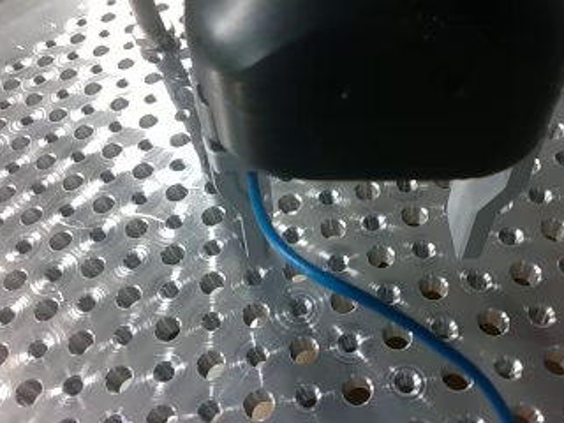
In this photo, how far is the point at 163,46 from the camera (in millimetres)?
264

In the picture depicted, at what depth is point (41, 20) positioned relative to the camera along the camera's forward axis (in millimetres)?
300

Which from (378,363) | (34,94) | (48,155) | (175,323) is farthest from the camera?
(34,94)

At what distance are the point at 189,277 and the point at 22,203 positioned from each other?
83 mm

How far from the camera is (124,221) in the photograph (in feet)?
0.672

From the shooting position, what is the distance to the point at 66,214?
0.214 m

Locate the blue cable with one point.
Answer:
[356, 293]

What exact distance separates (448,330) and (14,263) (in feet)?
0.504

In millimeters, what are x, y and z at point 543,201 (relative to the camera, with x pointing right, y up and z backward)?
(88, 3, -176)

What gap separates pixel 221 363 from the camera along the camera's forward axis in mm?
167

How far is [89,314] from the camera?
18.3 centimetres

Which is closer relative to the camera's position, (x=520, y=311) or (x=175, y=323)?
(x=520, y=311)

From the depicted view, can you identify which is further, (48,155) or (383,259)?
(48,155)

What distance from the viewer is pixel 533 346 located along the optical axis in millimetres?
147

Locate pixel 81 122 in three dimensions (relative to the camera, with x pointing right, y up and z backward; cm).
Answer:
(-8.7, 3.9, -24.3)

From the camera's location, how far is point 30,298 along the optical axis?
191 mm

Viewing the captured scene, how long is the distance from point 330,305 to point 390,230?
0.112 ft

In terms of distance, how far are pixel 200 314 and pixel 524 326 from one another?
0.100m
